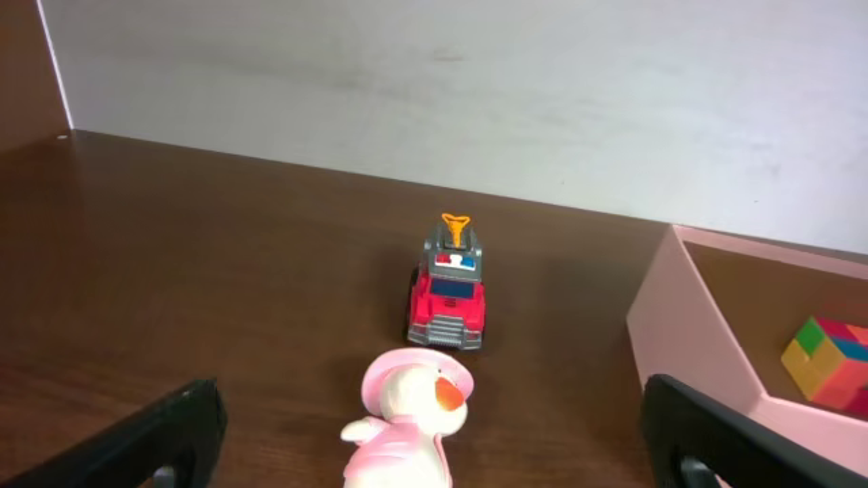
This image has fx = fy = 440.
Q1. If this photo is mirrored horizontally, which side of the truck seen at (x=448, y=289) will the cube seen at (x=823, y=358) be on, right or left?
A1. left

Q2. On a slide of this picture viewed from its reverse side, which way from the truck seen at (x=448, y=289) is the cube seen at (x=823, y=358), left or right?
A2. left

